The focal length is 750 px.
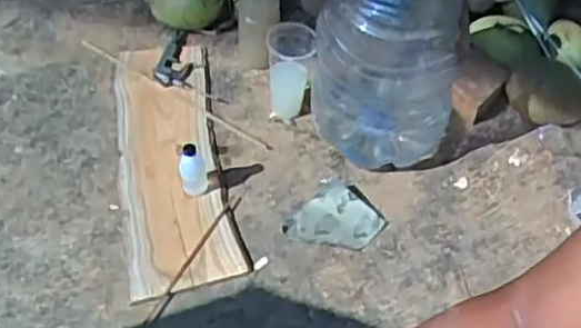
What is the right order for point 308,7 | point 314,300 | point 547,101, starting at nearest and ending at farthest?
point 314,300, point 547,101, point 308,7

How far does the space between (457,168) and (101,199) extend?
0.604 meters

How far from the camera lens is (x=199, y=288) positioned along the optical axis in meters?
1.173

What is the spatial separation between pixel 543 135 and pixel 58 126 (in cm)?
86.5

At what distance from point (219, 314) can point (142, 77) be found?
50.5cm

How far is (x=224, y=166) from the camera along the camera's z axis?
131.9cm

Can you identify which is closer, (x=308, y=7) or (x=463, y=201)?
(x=463, y=201)

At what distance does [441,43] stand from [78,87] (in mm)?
702

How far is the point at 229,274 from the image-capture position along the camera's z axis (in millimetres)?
1191

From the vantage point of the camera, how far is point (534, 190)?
1.285 meters

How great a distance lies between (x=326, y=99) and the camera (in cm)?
132.6

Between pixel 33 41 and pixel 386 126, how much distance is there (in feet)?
2.431

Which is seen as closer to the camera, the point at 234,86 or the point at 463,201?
the point at 463,201

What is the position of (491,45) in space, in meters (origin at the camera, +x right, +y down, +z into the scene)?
(0.373, -0.220, 1.365)

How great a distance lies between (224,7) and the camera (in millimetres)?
1455

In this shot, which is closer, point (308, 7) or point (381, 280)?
point (381, 280)

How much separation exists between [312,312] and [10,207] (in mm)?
521

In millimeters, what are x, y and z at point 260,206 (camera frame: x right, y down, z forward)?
(-49, 69, 1265)

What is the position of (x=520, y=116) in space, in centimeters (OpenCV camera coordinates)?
(42.0, -8.6, 135.0)

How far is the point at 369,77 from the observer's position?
122.6 cm

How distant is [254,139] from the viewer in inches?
53.18

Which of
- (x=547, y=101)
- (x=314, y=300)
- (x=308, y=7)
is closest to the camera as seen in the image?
(x=314, y=300)

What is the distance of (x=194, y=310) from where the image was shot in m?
1.165
